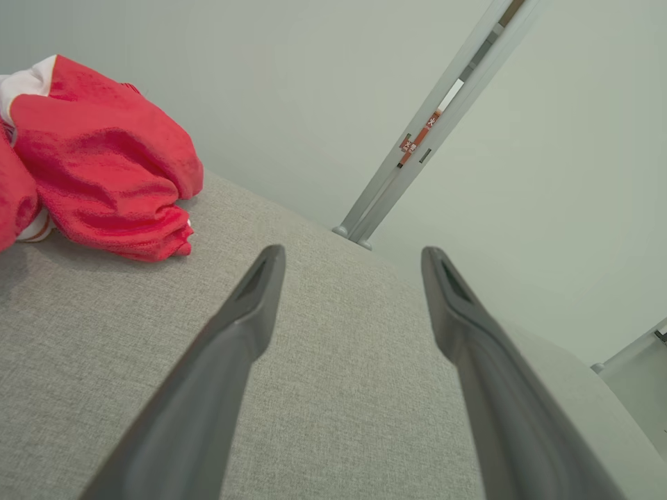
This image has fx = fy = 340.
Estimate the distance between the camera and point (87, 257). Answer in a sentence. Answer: The camera sees point (87, 257) at a depth of 24.3 centimetres.
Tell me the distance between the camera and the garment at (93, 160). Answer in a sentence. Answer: The range from the camera to the garment at (93, 160) is 22.0 centimetres.
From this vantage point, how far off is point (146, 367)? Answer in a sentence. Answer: Looking through the camera, point (146, 367) is about 21.0 centimetres away.
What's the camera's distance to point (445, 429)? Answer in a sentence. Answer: In camera coordinates, point (445, 429) has a depth of 29.6 centimetres.
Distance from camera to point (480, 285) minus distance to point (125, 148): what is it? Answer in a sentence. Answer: In this image, point (480, 285) is behind point (125, 148) by roughly 65.5 centimetres.
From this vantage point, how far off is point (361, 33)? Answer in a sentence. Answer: Seen from the camera, point (361, 33) lies at a depth of 59.0 centimetres.
